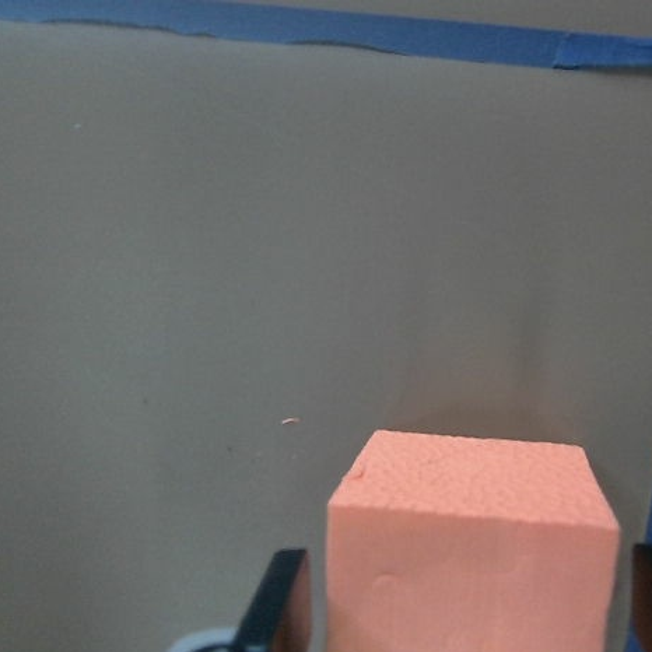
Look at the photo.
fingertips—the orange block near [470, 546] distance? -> The gap is 3.9 cm.
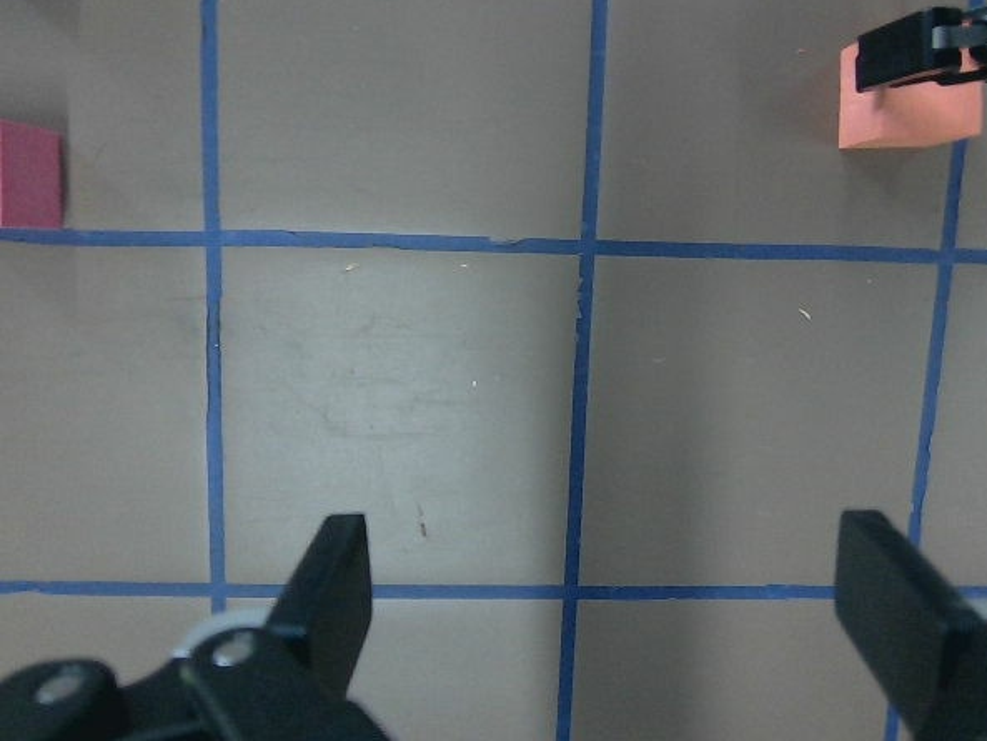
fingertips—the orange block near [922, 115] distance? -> The gap is 38.7 cm.
